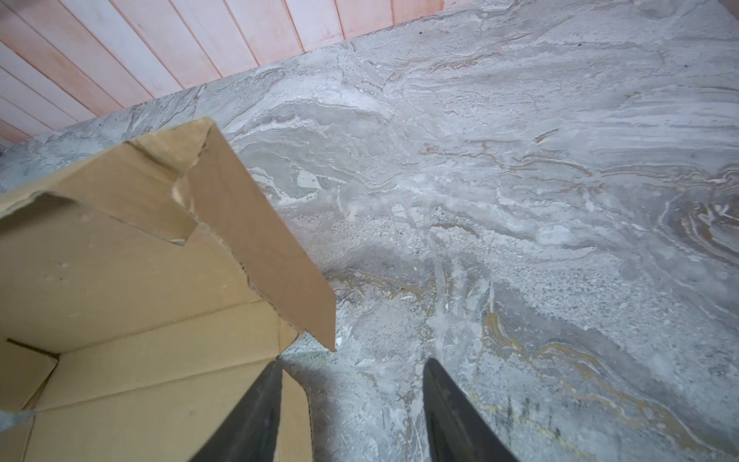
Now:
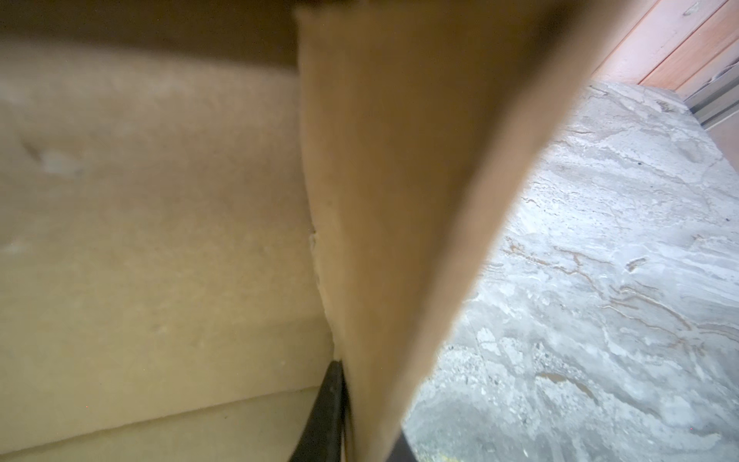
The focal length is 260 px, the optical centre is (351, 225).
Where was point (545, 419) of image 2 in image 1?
[433, 249]
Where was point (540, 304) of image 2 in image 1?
[444, 182]
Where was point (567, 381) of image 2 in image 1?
[456, 227]
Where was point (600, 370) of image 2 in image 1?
[486, 217]
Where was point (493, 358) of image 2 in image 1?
[401, 220]
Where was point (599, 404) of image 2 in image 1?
[480, 237]
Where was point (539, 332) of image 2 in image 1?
[439, 200]
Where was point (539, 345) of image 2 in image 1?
[438, 208]
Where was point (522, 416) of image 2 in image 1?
[416, 249]
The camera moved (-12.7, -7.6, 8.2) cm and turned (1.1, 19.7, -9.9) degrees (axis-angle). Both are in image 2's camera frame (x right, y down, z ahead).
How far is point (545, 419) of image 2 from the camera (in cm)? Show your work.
Same point in image 1: (433, 249)
Lens distortion: small, but non-square pixels can throw off triangulation
Estimated depth ~ 15.1 cm
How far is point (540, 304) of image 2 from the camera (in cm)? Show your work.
Same point in image 1: (444, 182)
Lens distortion: small
Without the rotation = (444, 182) rotated by (-1.1, -19.7, 9.9) degrees = (356, 198)
Disparity in x = 356 - 540 = -184 px
Pixels from centre = 356 - 351 = 5 px
Depth = (focal length * move right - pixels from centre * move ahead) / disparity = (260 * (-12.7) - 5 * 8.2) / (-184) = (-3302 - 41) / (-184) = -3343 / (-184) = 18.2 cm
